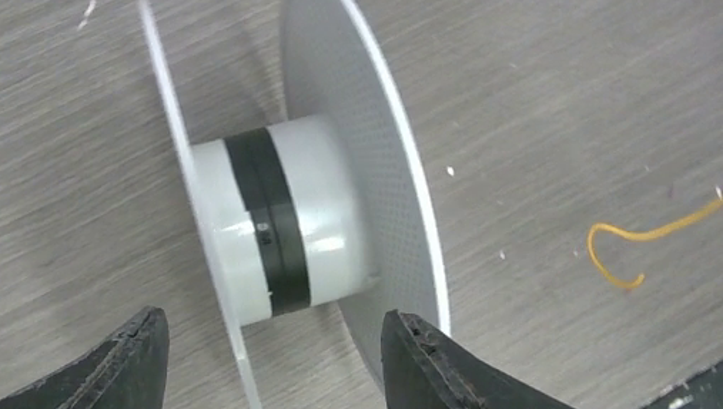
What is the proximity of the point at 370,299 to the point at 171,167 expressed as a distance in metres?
0.17

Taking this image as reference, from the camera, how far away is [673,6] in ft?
1.46

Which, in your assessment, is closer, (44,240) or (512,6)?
(44,240)

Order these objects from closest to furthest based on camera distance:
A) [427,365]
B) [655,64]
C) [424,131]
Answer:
[427,365], [424,131], [655,64]

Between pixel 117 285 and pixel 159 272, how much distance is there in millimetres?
25

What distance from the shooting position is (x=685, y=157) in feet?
1.42

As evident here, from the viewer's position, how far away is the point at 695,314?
421 mm

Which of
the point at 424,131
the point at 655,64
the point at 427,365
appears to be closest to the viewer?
the point at 427,365

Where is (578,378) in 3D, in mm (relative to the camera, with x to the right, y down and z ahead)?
(136, 110, 398)

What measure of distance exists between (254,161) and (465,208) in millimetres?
191

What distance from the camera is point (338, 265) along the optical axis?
0.778 feet

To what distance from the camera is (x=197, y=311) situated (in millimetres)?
351

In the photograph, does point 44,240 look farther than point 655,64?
No

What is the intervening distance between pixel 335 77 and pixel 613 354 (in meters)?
0.29

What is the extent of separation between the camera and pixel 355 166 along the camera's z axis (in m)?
0.23

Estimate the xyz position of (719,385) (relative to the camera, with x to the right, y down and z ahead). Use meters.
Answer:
(0.231, 0.119, 0.418)

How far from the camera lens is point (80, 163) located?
346 millimetres

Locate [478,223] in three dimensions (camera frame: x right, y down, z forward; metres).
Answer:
(0.072, 0.012, 0.396)

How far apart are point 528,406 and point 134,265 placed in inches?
11.96

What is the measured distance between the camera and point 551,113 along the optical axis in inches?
16.37

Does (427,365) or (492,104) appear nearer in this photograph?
(427,365)

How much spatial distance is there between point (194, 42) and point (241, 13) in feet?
0.11

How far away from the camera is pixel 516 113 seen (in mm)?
411
